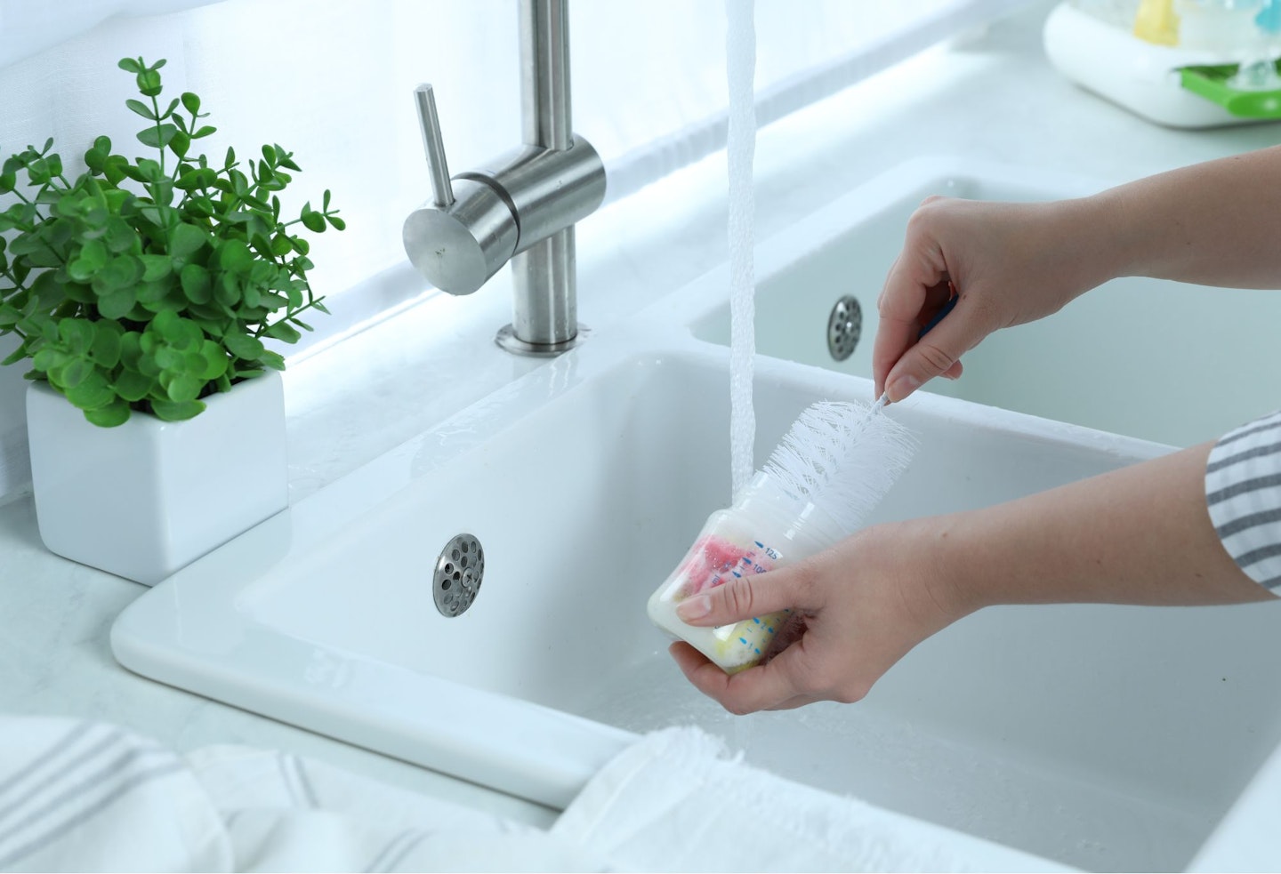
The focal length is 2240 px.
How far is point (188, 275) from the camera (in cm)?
114.2
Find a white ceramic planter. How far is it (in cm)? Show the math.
Pixel: (155, 478)
Edge pixels: (37, 500), (286, 456)
Span in the image = sqrt((286 - 37)^2 + (500 - 456)^2) = 253 px
True span: about 13.4 cm
Distance from the camera = focal length * true span / span in the image = 2240 * 13.4 / 253 = 118.6 cm
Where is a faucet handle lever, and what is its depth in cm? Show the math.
Pixel: (433, 146)
Edge pixels: (422, 84), (446, 207)
Span in the image = sqrt((446 - 422)^2 + (207 - 84)^2) = 125 px
True span: about 7.4 cm
Distance from the camera = focal length * true span / span in the image = 2240 * 7.4 / 125 = 132.6 cm
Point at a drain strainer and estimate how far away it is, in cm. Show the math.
Pixel: (457, 574)
Edge pixels: (448, 615), (468, 533)
Span in the image = sqrt((468 - 448)^2 + (615 - 533)^2) = 84 px
True span: about 5.0 cm
Distance from the camera = focal length * true span / span in the image = 2240 * 5.0 / 84 = 133.3 cm
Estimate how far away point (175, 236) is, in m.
1.138
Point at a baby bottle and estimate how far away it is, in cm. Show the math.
Pixel: (743, 556)
Edge pixels: (689, 643), (794, 497)
Span in the image = sqrt((794 - 689)^2 + (643 - 497)^2) = 180 px
True span: about 9.3 cm
Distance from the camera = focal length * true span / span in the image = 2240 * 9.3 / 180 = 115.7 cm
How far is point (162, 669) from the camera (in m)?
1.111
